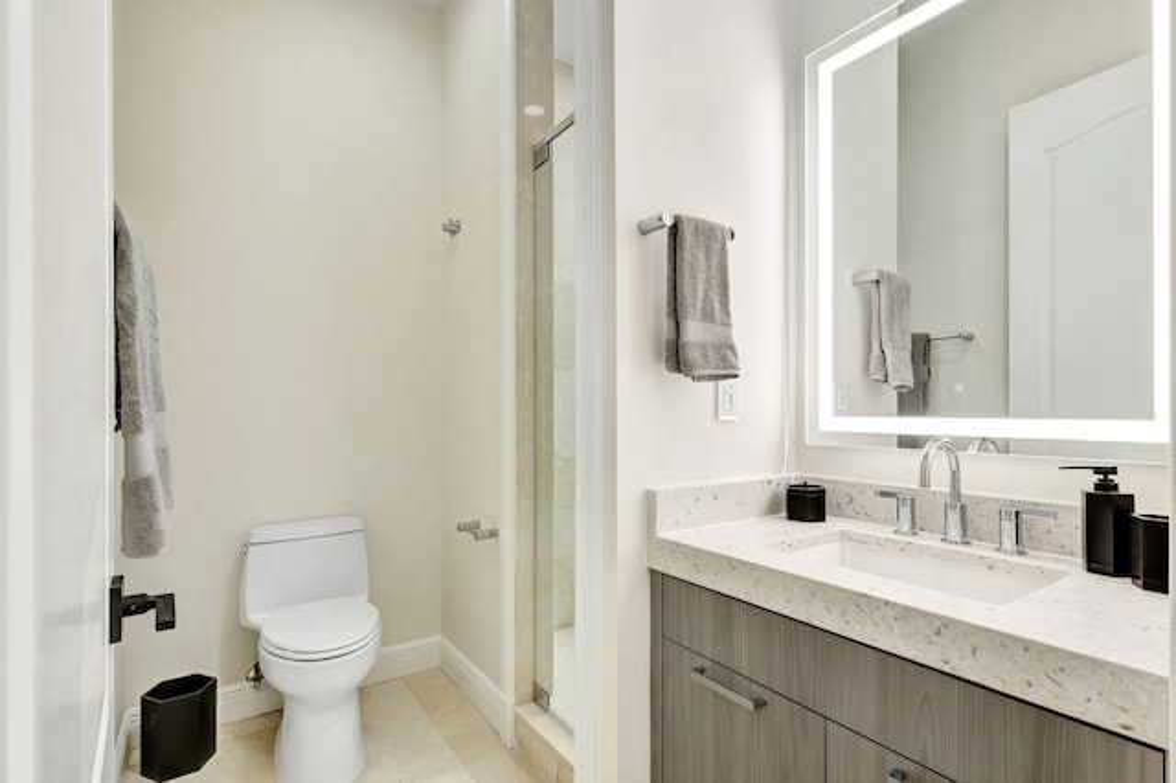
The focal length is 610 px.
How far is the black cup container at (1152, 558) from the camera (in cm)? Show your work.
Endpoints: (1150, 514), (1149, 591)
Physical span ≈ 13.1 cm
Apparent span = √((1150 − 1149)² + (591 − 514)²) = 77 px
Distance from the camera = focal length × physical span ÷ apparent span = 610 × 13.1 ÷ 77 = 103.8 cm
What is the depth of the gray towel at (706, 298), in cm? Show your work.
Endpoints: (701, 217), (701, 381)
Physical span ≈ 38.8 cm
Apparent span = 381 − 217 = 164 px
Distance from the camera = focal length × physical span ÷ apparent span = 610 × 38.8 ÷ 164 = 144.3 cm
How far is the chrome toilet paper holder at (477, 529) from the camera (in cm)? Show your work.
Endpoints: (457, 523), (497, 538)
Physical span ≈ 15.5 cm
Apparent span = √((497 − 457)² + (538 − 523)²) = 43 px
Distance from the camera = focal length × physical span ÷ apparent span = 610 × 15.5 ÷ 43 = 219.9 cm
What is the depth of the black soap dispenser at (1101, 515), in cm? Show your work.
Endpoints: (1092, 465), (1120, 576)
Physical span ≈ 21.2 cm
Apparent span = √((1120 − 1092)² + (576 − 465)²) = 114 px
Distance from the camera = focal length × physical span ÷ apparent span = 610 × 21.2 ÷ 114 = 113.4 cm
